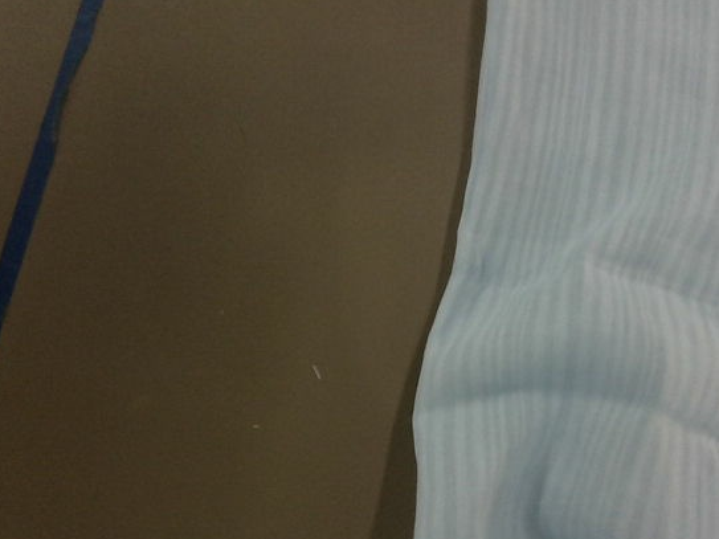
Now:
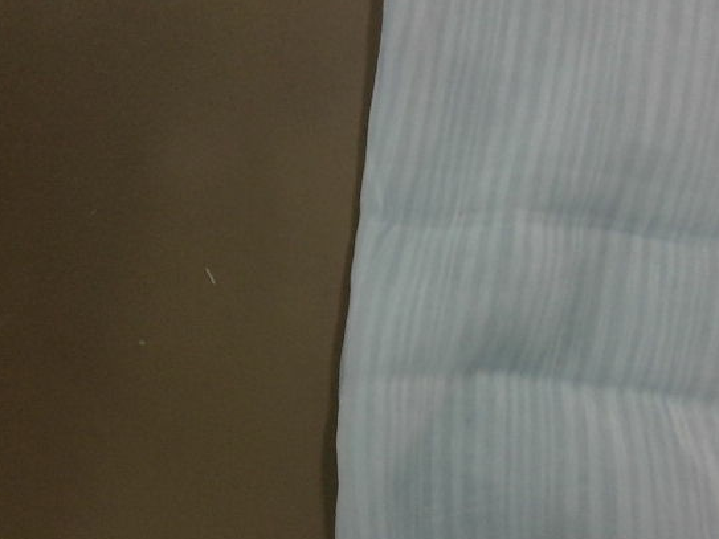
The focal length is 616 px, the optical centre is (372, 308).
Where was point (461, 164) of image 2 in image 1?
[548, 236]
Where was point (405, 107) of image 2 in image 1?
[500, 187]
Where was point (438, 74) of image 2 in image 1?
[530, 160]
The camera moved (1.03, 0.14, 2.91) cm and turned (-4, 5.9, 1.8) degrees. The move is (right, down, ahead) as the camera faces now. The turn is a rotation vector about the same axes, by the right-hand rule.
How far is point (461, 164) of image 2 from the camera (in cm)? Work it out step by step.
In image 1: (548, 236)
Lens distortion: small
Corrected for the turn = (548, 236) rotated by (4, -5.9, -1.8) degrees = (480, 190)
Disparity in y = 190 - 164 = 26 px
Pixels from centre = 190 - 308 = -118 px
Depth = (focal length × move down - pixels from centre × move ahead) / disparity = (616 × 0.14 - (-118) × 2.91) / 26 = (86.24 - (-343.38)) / 26 = 429.62 / 26 = 16.5 cm
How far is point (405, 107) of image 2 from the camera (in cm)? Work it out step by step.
In image 1: (500, 187)
Lens distortion: small
Corrected for the turn = (500, 187) rotated by (4, -5.9, -1.8) degrees = (432, 141)
Disparity in y = 141 - 107 = 34 px
Pixels from centre = 141 - 308 = -167 px
Depth = (focal length × move down - pixels from centre × move ahead) / disparity = (616 × 0.14 - (-167) × 2.91) / 34 = (86.24 - (-485.97)) / 34 = 572.21 / 34 = 16.8 cm
